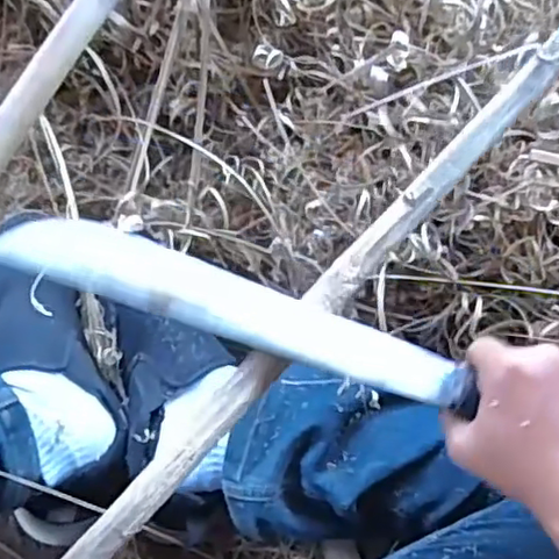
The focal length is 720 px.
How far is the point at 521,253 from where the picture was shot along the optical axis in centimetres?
54.7

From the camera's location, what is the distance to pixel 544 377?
1.204ft

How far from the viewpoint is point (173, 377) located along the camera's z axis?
0.557 m

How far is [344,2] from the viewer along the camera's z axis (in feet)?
1.847

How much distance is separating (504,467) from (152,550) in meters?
0.347

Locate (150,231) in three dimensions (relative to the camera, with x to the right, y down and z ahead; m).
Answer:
(-0.103, -0.037, 0.592)

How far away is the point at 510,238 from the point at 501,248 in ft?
0.043

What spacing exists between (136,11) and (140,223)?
0.653 feet

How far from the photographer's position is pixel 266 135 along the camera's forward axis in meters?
0.592

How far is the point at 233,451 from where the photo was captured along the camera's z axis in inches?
21.39

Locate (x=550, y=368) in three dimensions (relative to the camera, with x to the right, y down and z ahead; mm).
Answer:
(142, 47, 369)

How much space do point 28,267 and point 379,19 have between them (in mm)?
320

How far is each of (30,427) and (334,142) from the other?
0.314 m

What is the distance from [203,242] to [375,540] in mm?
291

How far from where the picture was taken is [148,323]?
0.559 meters

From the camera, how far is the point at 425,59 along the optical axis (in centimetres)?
54.4

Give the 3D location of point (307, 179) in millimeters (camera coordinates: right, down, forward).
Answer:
(23, -78, 577)

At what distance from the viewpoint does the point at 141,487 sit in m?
0.393
